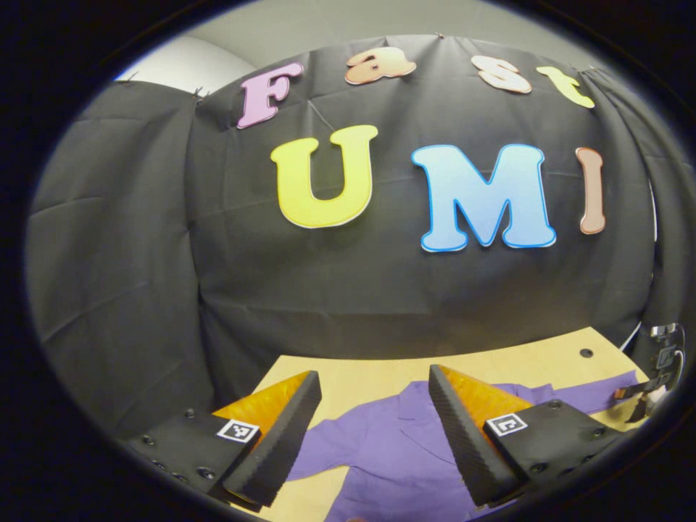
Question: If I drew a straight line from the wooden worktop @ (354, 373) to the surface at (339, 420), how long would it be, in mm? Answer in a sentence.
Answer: A straight line from the wooden worktop @ (354, 373) to the surface at (339, 420) would be 211 millimeters long.

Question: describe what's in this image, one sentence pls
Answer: A fisheye view past two gripper fingers shows a purple shirt spread on a light wooden table, with black cloth behind it carrying colourful letters that read "Fast UMI".

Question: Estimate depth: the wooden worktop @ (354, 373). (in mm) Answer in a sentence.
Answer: The wooden worktop @ (354, 373) has a depth from the camera of 634 millimeters.

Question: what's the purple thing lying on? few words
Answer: the light wooden table

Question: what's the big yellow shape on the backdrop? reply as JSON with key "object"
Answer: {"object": "letter U"}

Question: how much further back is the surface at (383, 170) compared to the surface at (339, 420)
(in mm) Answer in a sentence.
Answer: The depth of the surface at (383, 170) exceeds that of the surface at (339, 420) by 207 millimeters.

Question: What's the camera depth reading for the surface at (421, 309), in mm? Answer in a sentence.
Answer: The surface at (421, 309) lies at roughly 636 millimeters from the camera.

